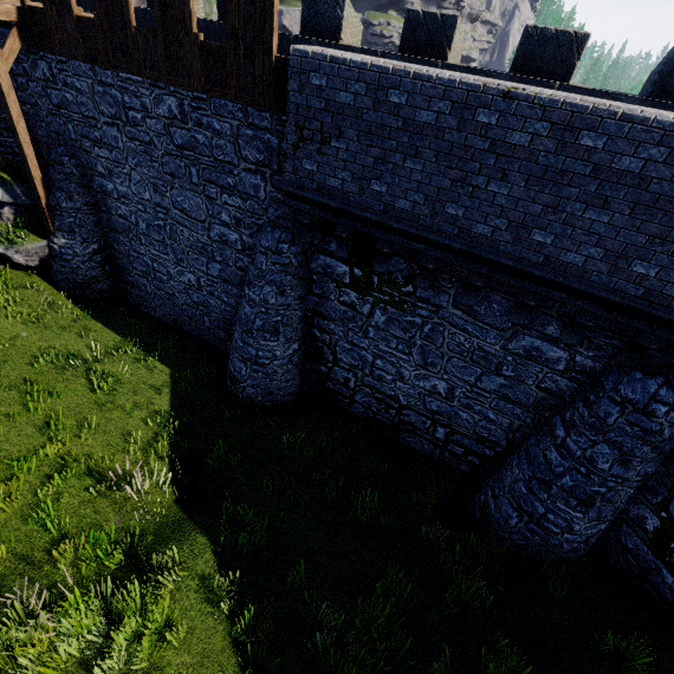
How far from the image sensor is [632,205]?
559cm

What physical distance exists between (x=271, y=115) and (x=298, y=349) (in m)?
5.86

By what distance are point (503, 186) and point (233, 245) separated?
7.14 metres

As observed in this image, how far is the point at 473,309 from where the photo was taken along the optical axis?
815 cm

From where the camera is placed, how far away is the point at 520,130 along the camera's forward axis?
226 inches

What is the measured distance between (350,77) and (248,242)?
5.02 meters

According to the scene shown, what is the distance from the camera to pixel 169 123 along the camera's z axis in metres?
9.39

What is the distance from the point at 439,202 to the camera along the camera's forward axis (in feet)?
22.5

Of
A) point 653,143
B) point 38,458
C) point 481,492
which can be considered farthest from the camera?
point 481,492

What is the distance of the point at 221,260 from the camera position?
11126 mm

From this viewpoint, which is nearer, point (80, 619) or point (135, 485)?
point (80, 619)

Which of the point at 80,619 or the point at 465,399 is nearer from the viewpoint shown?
the point at 80,619

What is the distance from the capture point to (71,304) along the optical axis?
1300cm

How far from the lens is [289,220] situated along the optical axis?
9229 millimetres

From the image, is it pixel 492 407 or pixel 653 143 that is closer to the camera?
pixel 653 143

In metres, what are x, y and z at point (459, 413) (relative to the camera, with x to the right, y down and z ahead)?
(3.11, 1.94, 9.83)

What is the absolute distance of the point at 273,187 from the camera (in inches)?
352

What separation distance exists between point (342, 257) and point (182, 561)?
686 centimetres

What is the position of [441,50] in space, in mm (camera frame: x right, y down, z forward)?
(2559, -7062, 9142)

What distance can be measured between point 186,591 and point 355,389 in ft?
20.7

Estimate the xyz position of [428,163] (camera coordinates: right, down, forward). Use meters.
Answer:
(1.60, -3.05, 6.59)

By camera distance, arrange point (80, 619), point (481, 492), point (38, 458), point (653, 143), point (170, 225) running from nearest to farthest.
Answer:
point (653, 143), point (80, 619), point (38, 458), point (481, 492), point (170, 225)

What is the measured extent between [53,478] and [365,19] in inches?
3666
